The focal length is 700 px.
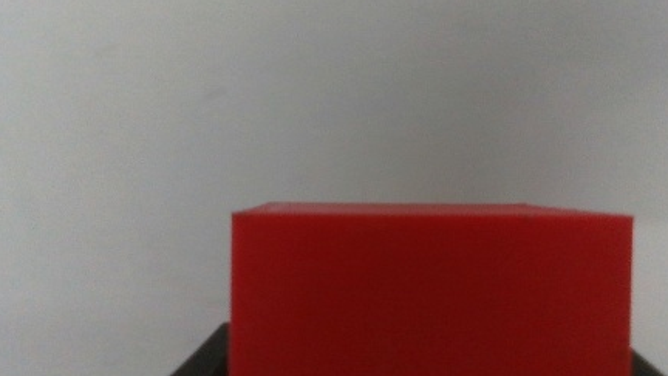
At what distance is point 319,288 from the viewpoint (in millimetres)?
94

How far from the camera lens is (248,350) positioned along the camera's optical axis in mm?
94

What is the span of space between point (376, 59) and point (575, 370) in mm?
115

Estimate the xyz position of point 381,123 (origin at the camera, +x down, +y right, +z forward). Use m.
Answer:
(-0.017, 0.013, 0.186)

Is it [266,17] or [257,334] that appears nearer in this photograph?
[257,334]

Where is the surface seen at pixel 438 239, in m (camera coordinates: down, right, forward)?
(0.007, 0.014, 0.093)

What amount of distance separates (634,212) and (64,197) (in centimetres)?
15.0

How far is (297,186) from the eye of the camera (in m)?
0.18

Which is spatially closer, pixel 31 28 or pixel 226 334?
pixel 226 334

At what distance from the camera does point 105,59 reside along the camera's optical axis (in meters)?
0.19

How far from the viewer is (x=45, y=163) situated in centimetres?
18.5

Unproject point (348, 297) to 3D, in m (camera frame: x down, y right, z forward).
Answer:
(0.015, 0.002, 0.093)

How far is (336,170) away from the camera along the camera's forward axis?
0.18 metres

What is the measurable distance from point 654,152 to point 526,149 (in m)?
0.03

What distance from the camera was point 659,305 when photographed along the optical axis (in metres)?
0.18

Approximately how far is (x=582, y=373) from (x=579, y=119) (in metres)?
0.11

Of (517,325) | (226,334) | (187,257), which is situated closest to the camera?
(517,325)

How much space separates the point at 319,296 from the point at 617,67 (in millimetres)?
131

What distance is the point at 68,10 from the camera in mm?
189

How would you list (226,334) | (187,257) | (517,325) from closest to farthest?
(517,325) < (226,334) < (187,257)

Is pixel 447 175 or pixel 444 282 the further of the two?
pixel 447 175

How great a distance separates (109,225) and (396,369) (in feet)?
0.37

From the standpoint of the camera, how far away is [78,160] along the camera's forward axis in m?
0.18
